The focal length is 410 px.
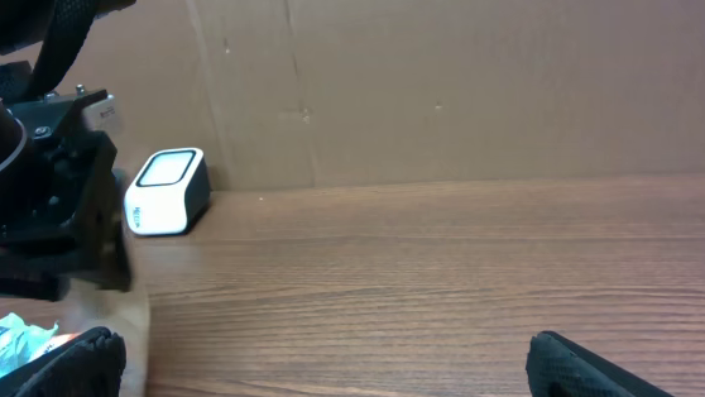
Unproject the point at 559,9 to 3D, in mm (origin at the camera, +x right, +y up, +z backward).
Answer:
(249, 229, -505)

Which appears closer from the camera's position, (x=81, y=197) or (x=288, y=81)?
(x=81, y=197)

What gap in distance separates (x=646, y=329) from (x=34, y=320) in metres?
0.57

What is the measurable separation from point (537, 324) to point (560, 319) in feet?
0.07

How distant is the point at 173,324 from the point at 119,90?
0.44 m

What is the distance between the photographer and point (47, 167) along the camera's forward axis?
18.5cm

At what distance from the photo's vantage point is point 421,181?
628 mm

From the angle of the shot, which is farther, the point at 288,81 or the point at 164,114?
the point at 164,114

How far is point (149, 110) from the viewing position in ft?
2.12

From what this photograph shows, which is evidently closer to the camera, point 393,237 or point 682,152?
point 393,237

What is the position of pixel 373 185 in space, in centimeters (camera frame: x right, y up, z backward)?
(3.2, 2.1, -63.9)

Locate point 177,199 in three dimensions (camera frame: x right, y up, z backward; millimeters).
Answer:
(-232, -1, -531)

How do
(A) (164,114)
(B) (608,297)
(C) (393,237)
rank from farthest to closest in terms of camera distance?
(A) (164,114)
(C) (393,237)
(B) (608,297)

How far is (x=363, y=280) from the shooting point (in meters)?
0.42

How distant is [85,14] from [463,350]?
0.32 metres

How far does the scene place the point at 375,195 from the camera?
0.60 meters

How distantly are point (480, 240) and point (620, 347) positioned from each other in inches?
6.85

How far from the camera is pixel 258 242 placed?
1.687 feet

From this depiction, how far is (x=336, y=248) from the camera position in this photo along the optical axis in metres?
0.48

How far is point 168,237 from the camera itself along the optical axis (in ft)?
1.80

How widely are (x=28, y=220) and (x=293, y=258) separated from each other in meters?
0.32

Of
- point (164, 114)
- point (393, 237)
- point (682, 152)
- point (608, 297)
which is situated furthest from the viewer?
point (164, 114)

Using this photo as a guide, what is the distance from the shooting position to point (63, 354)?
7.2 centimetres
